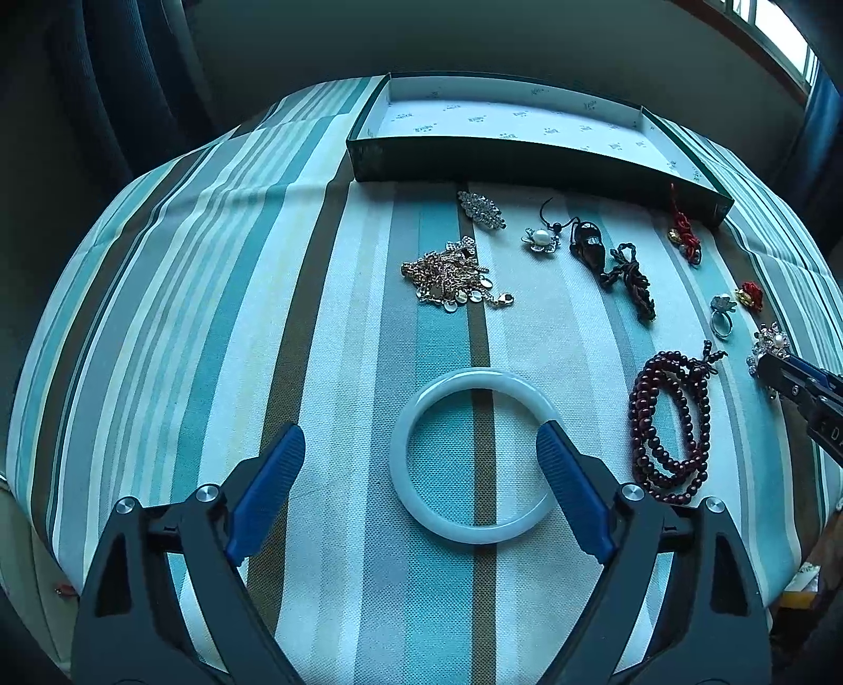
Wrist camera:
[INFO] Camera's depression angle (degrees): 61
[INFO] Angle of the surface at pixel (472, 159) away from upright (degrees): 3
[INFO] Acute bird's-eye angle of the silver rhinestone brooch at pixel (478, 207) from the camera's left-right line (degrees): 62
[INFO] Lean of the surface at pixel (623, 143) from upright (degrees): 89
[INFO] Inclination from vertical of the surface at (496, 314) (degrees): 90
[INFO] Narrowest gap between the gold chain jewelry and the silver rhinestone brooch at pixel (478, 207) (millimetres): 17
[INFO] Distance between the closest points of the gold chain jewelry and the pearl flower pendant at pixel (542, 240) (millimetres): 28
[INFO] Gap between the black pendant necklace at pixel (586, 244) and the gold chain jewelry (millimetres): 50
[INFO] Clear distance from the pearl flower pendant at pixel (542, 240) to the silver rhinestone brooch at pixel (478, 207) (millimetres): 12
